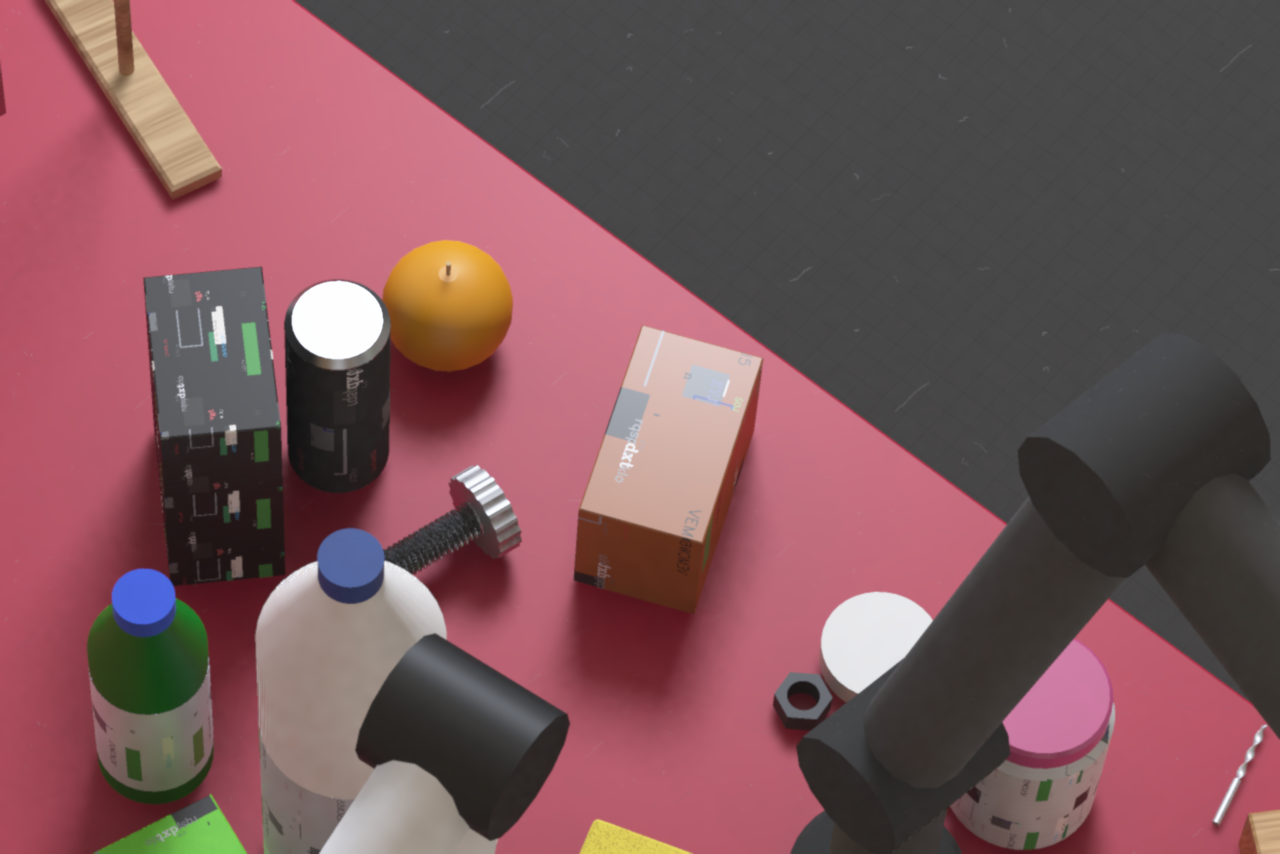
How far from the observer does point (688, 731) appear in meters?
2.63

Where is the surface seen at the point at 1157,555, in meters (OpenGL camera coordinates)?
(0.204, -0.051, -2.043)

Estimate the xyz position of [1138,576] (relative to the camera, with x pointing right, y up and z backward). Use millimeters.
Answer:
(326, -98, -3380)

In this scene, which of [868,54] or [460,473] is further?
[868,54]

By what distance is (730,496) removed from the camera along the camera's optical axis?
268.0 cm

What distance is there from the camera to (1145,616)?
3.37 m

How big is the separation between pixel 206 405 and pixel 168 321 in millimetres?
52

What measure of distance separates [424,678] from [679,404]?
0.62 metres

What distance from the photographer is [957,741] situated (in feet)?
7.65

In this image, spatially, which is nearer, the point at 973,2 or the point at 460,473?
the point at 460,473

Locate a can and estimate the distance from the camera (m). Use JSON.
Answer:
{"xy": [337, 385], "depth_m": 2.585}

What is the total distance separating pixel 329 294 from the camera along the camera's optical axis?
2.59m

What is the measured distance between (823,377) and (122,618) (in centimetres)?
106.1

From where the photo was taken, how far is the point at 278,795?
8.067ft

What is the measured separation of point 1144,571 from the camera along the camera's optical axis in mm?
3382

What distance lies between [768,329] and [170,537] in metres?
0.92

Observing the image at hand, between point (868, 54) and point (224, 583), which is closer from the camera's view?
point (224, 583)

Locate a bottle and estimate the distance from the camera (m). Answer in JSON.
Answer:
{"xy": [328, 681], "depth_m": 2.348}

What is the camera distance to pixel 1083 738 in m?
2.52
